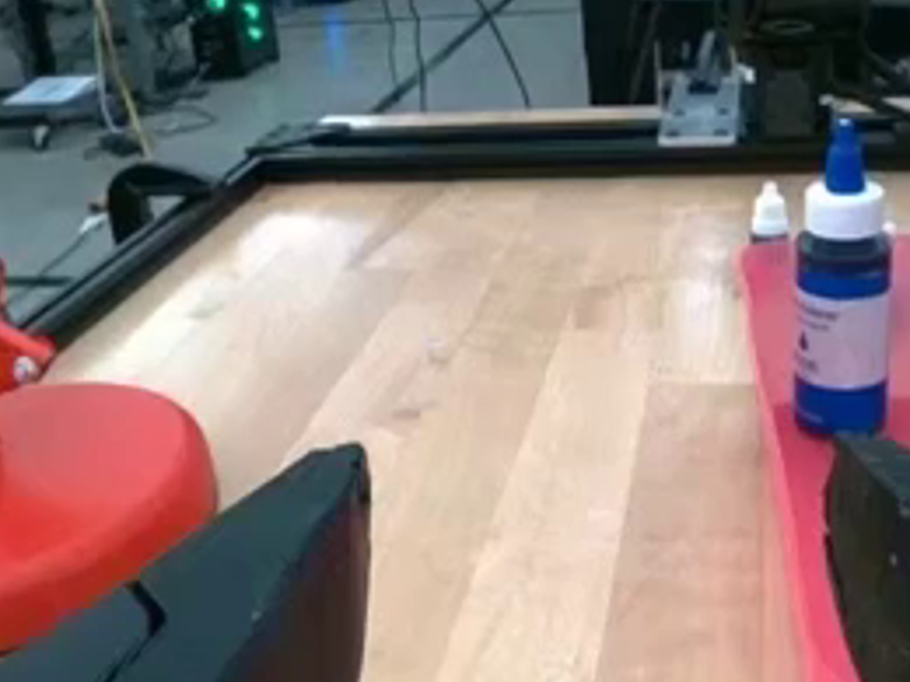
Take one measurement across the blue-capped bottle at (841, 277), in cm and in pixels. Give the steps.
Real size ≈ 3.3 cm
Opposite edges: (795, 277), (889, 279)
Size in the image = √((889 - 795)² + (279 - 277)²) = 94 px
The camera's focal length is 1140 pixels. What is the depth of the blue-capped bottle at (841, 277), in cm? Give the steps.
Distance = focal length × real size / size in the image = 1140 × 3.3 / 94 = 40.0 cm
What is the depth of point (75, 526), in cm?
37.7
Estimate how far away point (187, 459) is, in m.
0.413
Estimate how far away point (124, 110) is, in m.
3.420
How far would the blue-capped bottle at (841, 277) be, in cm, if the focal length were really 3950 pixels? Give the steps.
Distance = focal length × real size / size in the image = 3950 × 3.3 / 94 = 138.7 cm
